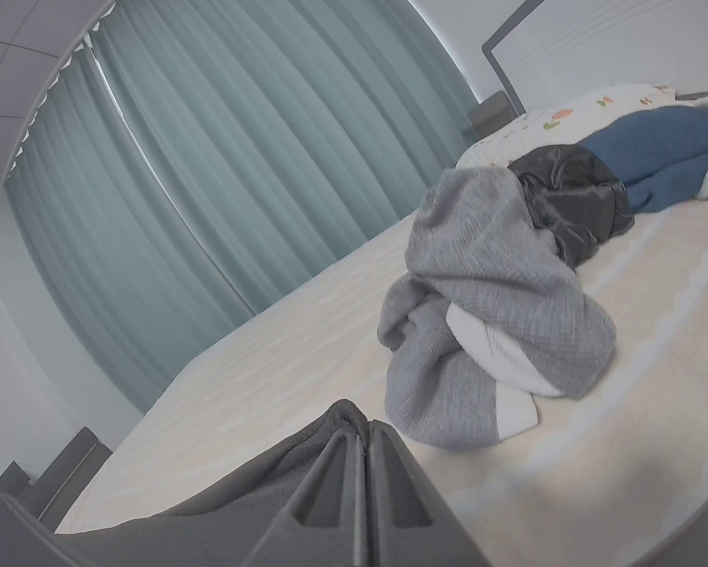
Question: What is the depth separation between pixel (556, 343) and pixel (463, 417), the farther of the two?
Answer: Approximately 39 mm.

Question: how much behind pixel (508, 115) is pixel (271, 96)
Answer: Approximately 245 mm.

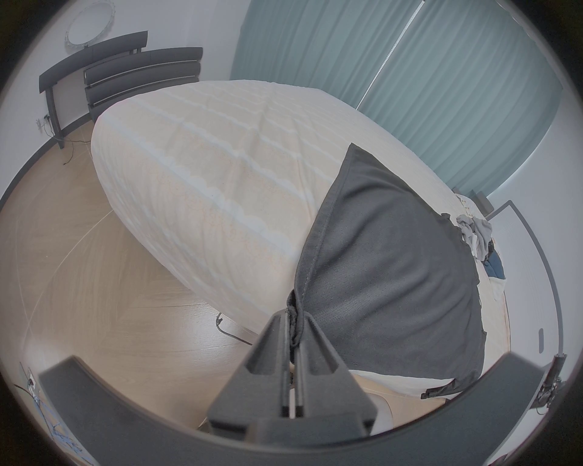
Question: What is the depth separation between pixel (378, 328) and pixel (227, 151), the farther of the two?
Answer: Approximately 63 mm.

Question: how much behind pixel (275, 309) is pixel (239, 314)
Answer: Approximately 65 mm.

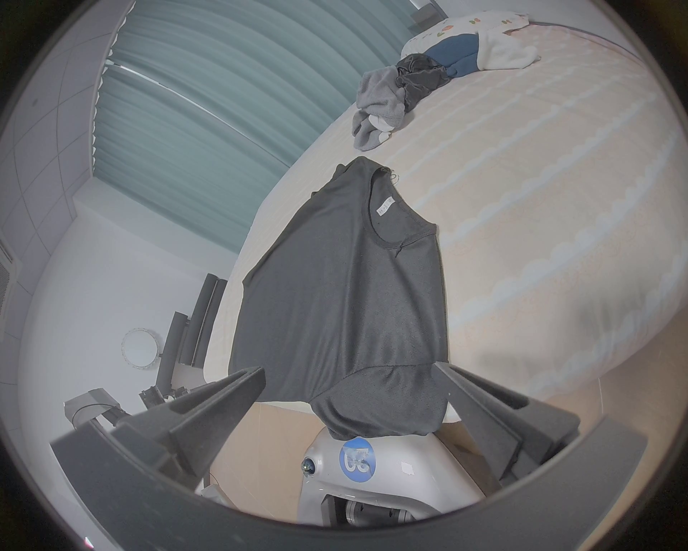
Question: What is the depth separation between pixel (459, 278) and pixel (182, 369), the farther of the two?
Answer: Approximately 1585 mm.

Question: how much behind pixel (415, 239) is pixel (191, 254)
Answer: Approximately 1854 mm.

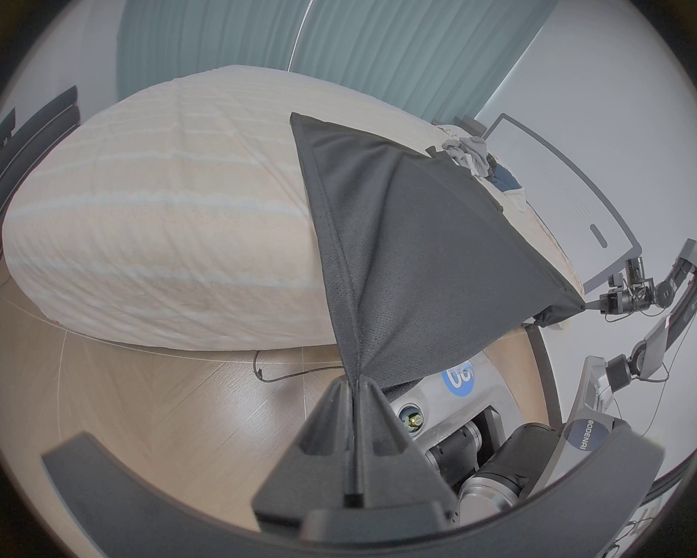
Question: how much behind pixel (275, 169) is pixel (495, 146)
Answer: Approximately 990 mm.

